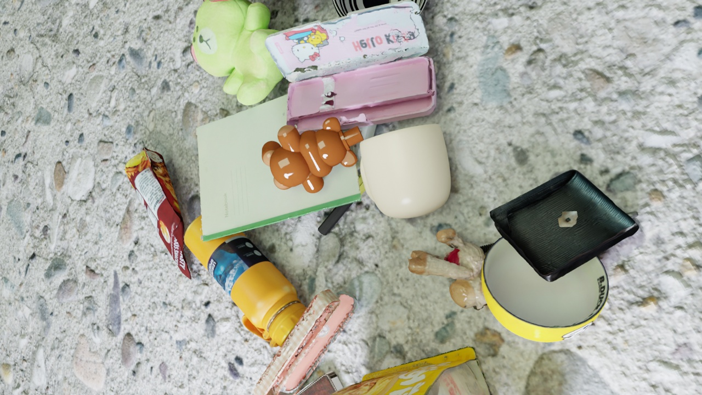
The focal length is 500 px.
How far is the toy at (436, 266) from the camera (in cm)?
57.4
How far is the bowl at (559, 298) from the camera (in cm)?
51.2
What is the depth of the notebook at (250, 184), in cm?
70.0
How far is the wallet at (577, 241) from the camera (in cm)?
50.4
